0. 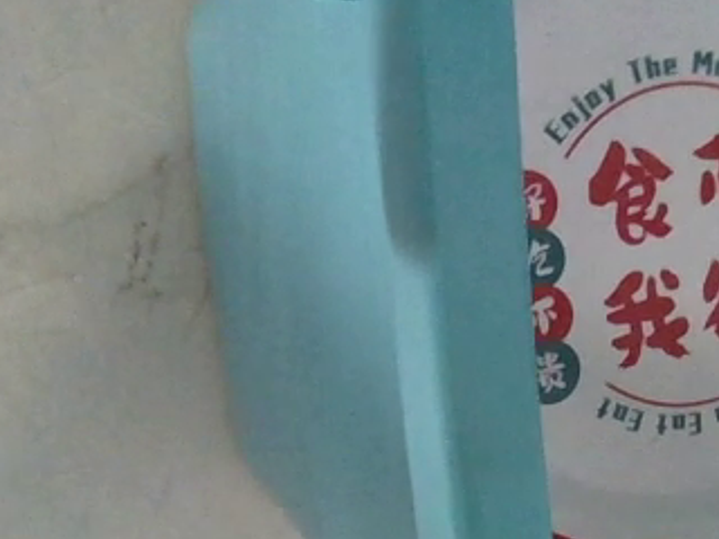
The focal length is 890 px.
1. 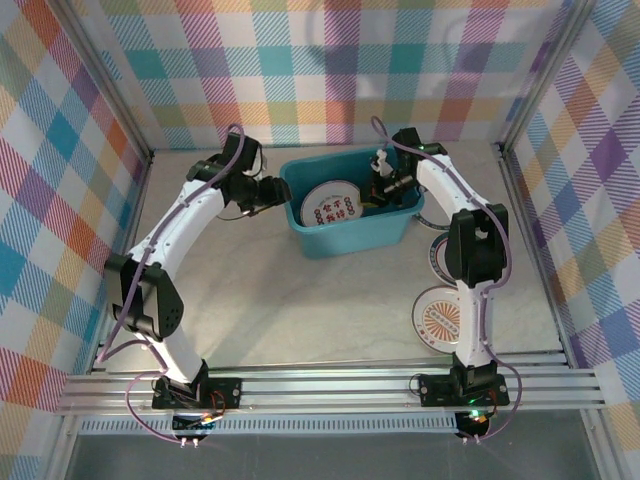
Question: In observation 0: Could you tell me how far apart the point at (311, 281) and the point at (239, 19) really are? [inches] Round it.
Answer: 3 in

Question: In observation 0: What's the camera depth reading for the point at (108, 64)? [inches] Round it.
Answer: 10 in

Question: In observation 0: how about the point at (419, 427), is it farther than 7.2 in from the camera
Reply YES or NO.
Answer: NO

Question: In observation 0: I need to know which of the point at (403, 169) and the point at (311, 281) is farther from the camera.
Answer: the point at (311, 281)

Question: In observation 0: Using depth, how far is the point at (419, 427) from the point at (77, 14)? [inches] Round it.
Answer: 8 in

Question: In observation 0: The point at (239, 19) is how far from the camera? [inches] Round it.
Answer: 8 in

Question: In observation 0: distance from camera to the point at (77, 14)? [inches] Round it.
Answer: 10 in

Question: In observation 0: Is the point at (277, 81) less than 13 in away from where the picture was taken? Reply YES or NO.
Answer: YES

